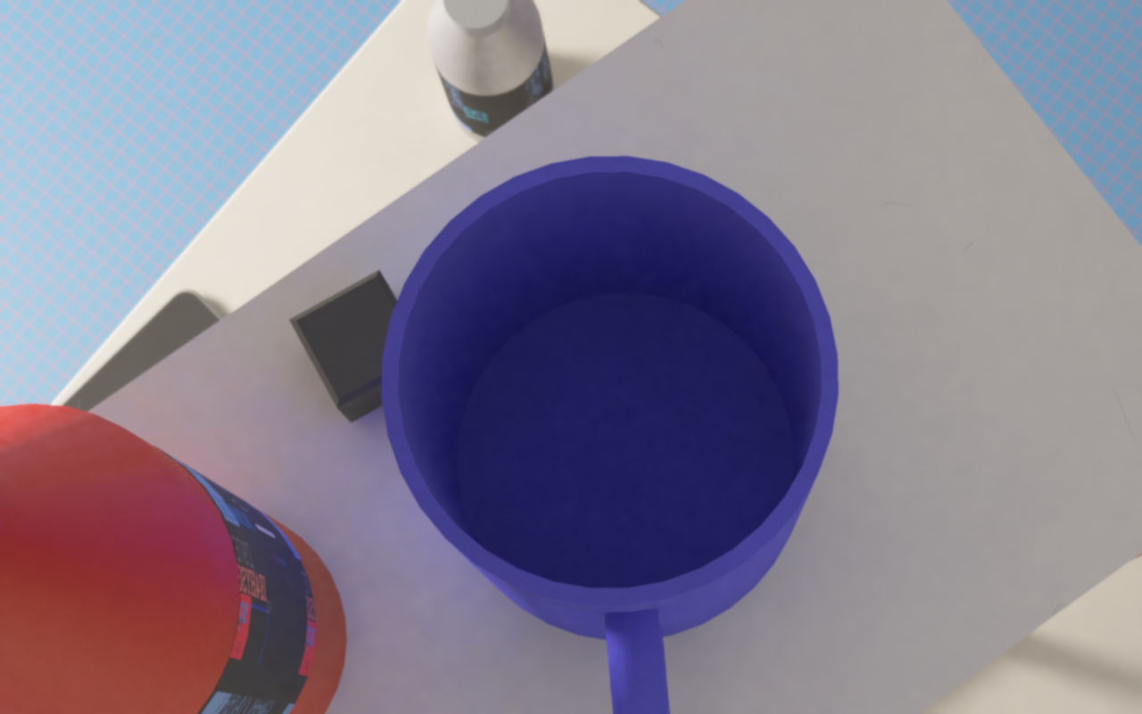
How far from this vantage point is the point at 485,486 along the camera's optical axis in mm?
471

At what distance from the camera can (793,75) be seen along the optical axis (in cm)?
49.0

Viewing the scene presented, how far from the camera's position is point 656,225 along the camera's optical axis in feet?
1.36

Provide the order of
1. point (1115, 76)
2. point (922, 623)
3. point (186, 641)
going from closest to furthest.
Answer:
1. point (186, 641)
2. point (922, 623)
3. point (1115, 76)

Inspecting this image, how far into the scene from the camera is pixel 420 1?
1131 mm

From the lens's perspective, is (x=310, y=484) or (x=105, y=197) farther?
(x=105, y=197)

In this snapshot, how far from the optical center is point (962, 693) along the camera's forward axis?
1.05 m

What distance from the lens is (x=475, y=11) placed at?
0.97 metres

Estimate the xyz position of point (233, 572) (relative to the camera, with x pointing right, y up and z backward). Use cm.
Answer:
(-5.6, -3.6, -35.4)

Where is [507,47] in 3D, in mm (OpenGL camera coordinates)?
(-30, 145, -999)

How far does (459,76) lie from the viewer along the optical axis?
1012 mm

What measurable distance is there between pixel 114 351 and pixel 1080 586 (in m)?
0.72

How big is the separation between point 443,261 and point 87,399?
29.25 inches

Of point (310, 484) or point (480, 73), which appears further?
point (480, 73)

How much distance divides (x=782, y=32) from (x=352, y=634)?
0.17 m

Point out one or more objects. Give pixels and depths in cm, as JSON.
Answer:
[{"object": "block", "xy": [350, 343], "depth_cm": 46.0}]

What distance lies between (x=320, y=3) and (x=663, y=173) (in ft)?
4.95

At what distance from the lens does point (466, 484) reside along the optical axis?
1.547 feet
